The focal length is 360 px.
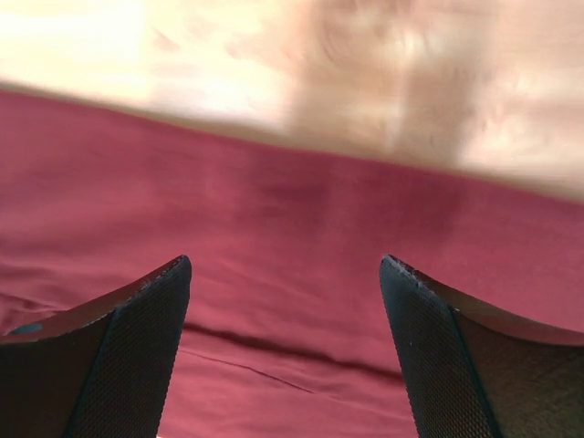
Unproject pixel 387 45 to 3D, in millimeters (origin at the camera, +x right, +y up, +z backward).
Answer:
(39, 68, -138)

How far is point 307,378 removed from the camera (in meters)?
0.213

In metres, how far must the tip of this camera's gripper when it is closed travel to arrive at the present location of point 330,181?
0.044

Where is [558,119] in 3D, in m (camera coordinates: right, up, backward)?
(0.108, 0.039, -0.138)

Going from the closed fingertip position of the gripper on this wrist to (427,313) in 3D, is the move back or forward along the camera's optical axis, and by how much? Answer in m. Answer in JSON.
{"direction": "back", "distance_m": 0.048}

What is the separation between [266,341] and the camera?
20.7 cm

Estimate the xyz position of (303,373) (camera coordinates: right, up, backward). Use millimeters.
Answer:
(9, -94, -212)

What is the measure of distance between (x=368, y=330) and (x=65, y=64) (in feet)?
0.656

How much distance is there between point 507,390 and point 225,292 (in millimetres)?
155

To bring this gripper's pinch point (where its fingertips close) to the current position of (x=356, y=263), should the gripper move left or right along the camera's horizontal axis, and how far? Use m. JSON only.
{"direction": "right", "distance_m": 0.035}

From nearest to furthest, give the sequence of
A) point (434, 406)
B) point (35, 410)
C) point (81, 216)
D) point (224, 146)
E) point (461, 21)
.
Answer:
point (35, 410), point (434, 406), point (461, 21), point (224, 146), point (81, 216)

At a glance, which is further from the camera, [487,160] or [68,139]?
[68,139]

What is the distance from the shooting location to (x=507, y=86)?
136 millimetres

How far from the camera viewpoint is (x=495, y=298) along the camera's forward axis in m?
0.172

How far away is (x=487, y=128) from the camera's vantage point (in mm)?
144

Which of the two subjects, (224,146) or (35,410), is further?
(224,146)

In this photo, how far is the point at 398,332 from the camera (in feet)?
0.420

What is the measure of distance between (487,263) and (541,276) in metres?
0.025

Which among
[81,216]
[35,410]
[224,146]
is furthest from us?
[81,216]

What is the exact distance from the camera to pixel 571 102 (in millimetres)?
135

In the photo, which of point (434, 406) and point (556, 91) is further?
point (556, 91)

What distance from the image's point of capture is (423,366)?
0.103 metres

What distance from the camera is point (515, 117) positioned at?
0.141 m

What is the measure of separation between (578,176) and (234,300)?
0.569 ft

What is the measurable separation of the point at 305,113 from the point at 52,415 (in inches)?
5.17

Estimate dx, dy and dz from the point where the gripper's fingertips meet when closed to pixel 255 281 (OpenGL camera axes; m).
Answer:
(-0.016, -0.014, -0.043)

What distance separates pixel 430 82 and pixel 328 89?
4.1 centimetres
